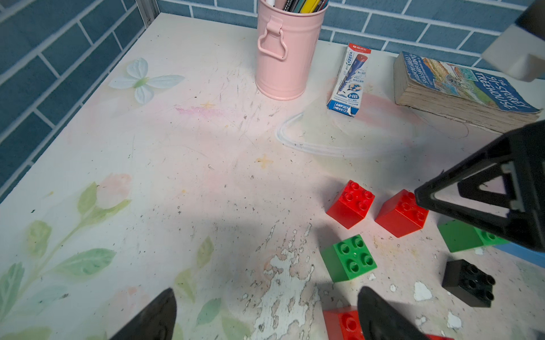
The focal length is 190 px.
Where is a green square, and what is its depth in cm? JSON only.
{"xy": [350, 257], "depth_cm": 18.3}
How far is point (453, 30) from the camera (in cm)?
41.2
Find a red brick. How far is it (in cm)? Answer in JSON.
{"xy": [342, 323], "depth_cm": 15.9}
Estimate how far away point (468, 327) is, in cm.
19.7
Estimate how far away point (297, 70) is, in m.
0.297
